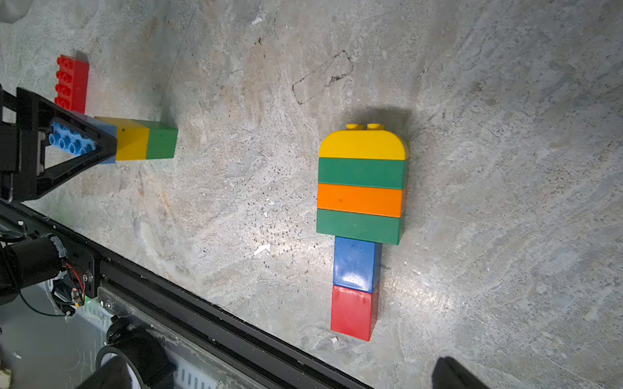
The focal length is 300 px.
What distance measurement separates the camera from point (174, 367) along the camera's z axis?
1.232 feet

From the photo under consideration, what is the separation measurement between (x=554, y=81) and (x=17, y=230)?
2.451 feet

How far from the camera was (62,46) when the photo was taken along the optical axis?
392 millimetres

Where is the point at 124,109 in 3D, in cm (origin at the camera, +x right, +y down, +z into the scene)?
(-23.5, -9.9, 36.1)

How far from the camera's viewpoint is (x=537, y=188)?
0.733ft

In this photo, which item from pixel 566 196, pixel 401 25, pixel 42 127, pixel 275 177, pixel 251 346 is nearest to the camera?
pixel 42 127

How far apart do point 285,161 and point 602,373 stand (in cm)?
26.5

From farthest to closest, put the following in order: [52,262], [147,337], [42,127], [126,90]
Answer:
[52,262] > [147,337] > [126,90] > [42,127]

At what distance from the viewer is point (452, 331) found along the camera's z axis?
253 millimetres

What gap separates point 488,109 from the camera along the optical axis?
22.8 cm

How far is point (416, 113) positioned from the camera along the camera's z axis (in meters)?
0.244

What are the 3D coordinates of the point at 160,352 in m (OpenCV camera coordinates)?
(-0.199, 0.194, 0.376)

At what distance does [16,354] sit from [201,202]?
2.069 feet

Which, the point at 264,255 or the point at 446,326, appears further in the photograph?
the point at 264,255

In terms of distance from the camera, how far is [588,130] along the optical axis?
21.1 centimetres

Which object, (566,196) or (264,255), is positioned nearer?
(566,196)

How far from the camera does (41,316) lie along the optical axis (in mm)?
504

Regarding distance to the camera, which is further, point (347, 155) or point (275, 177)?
point (275, 177)

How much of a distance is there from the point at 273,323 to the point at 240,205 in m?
0.121

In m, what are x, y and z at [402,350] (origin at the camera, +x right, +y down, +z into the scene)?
(0.076, 0.125, 0.269)

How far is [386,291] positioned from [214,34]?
0.921 feet

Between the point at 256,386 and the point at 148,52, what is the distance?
37.3 cm

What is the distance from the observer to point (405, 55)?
9.53 inches
